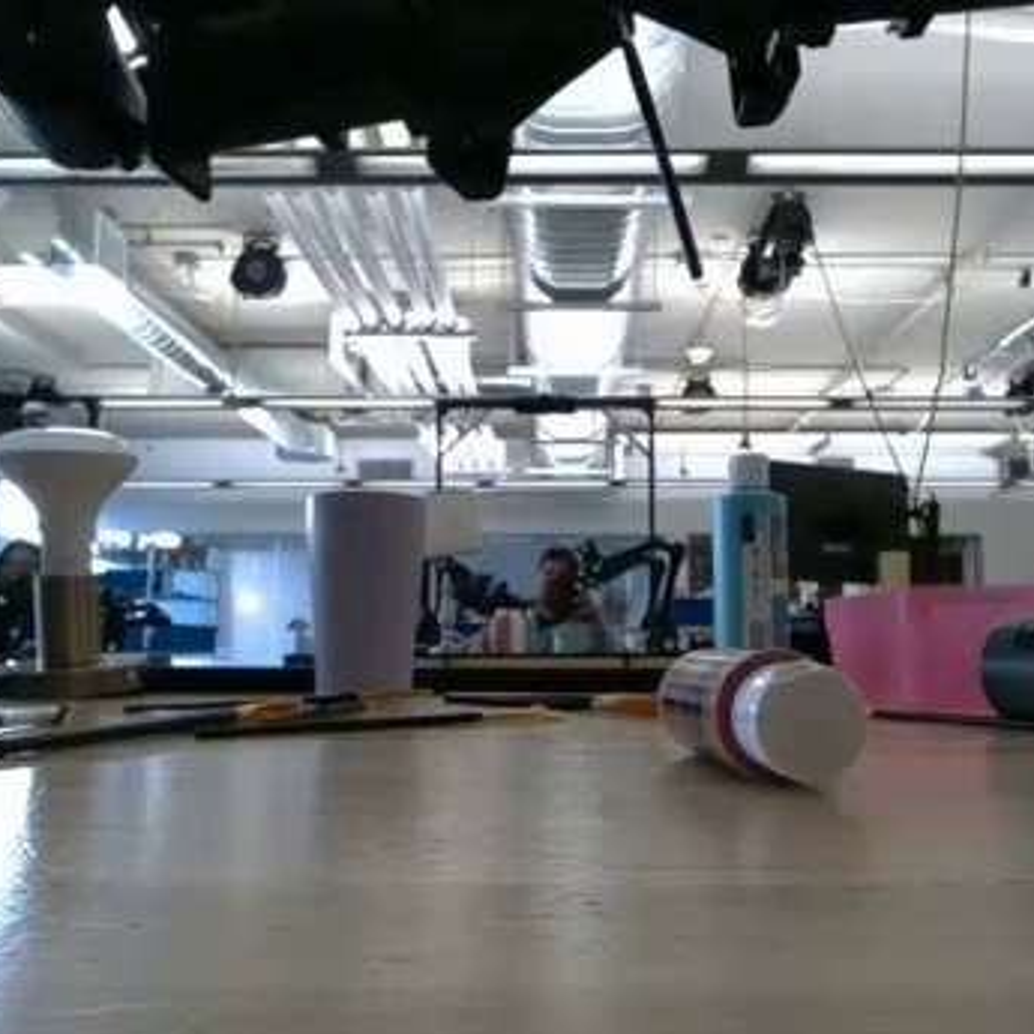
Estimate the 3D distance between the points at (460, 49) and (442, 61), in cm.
6.5
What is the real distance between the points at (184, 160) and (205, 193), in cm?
1.9
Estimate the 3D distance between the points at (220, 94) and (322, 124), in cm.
4.3
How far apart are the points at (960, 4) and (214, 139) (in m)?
0.328
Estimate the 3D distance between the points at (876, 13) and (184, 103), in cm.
29.8
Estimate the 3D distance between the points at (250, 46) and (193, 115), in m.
0.040
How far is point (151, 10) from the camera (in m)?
0.441
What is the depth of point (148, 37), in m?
0.446
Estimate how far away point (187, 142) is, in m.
0.441
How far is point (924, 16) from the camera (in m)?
0.416
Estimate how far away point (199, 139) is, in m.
0.440
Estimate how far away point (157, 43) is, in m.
0.422
